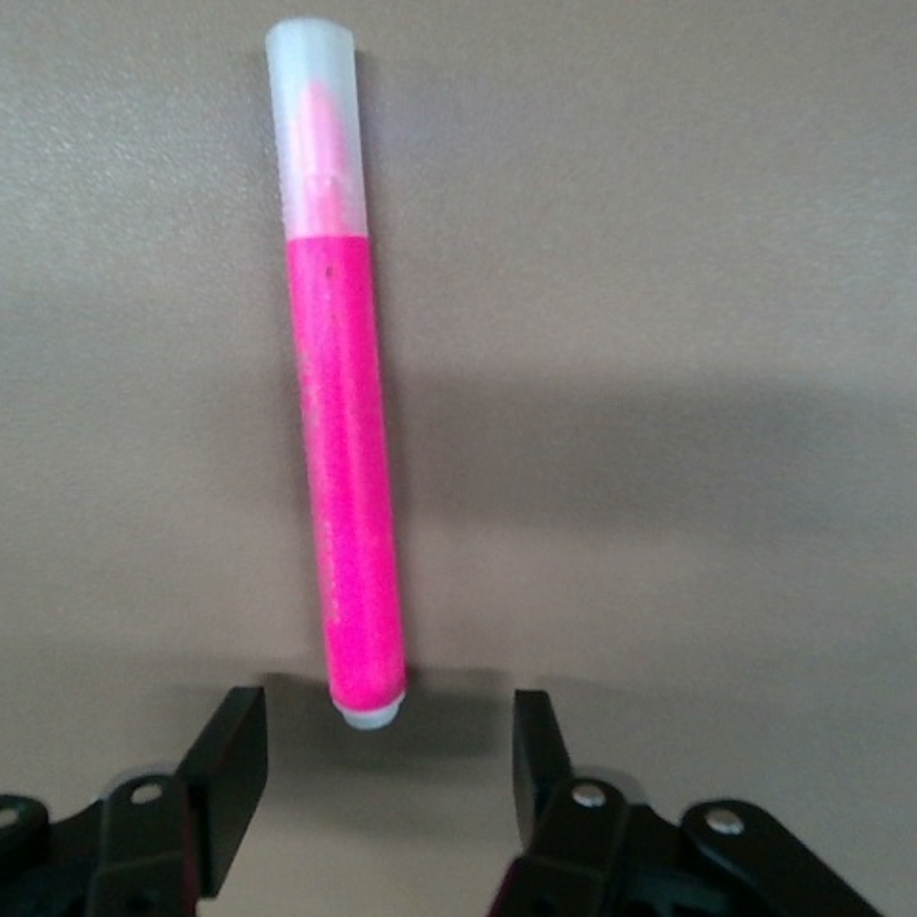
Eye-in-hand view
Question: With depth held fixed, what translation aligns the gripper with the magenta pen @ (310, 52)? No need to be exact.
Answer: 0 inches left and 5 inches up

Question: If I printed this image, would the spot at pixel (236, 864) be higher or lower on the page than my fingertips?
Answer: lower

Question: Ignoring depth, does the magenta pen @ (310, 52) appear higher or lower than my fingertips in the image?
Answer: higher

